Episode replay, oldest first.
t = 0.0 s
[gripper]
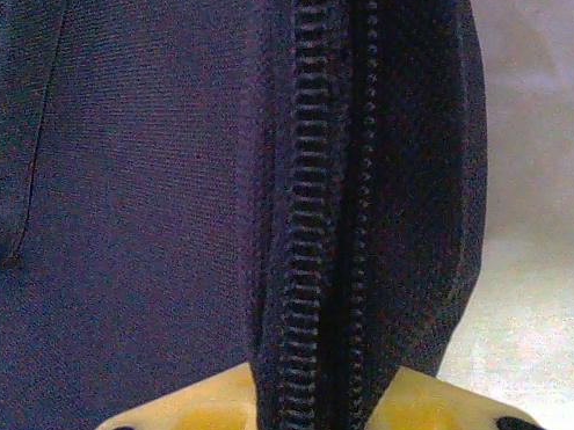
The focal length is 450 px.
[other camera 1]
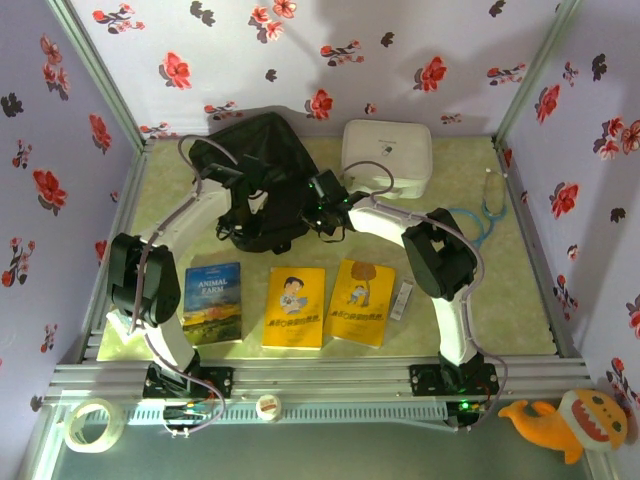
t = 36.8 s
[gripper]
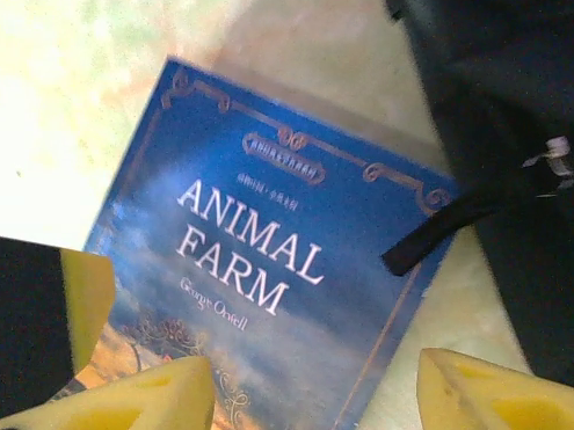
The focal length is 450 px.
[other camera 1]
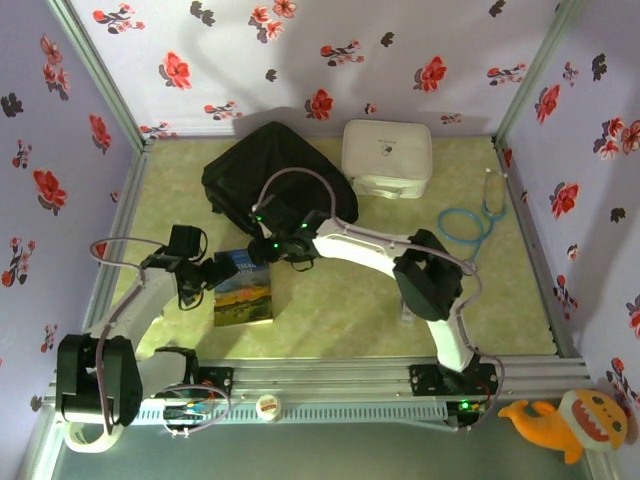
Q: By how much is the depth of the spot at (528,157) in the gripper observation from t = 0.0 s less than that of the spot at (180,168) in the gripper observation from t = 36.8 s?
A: 96 millimetres.
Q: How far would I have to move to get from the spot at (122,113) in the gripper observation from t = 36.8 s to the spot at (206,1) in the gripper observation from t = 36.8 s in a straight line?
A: 71 millimetres.
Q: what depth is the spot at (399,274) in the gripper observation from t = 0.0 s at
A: 64 millimetres.
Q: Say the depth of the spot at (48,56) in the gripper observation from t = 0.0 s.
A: 192 millimetres.
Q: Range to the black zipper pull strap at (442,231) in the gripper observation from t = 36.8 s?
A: 132 millimetres.
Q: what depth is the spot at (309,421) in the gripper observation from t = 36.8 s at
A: 171 millimetres.
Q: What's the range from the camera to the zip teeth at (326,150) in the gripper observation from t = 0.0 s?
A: 60 millimetres.
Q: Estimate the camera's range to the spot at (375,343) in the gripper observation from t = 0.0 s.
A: 64 millimetres.
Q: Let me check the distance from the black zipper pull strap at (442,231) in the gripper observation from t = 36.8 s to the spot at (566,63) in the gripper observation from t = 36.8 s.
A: 55 millimetres.
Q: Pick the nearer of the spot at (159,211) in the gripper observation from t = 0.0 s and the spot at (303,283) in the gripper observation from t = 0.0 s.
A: The spot at (303,283) in the gripper observation from t = 0.0 s.
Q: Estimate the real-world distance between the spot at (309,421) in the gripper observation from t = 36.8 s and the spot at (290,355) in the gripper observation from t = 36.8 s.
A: 25 millimetres.
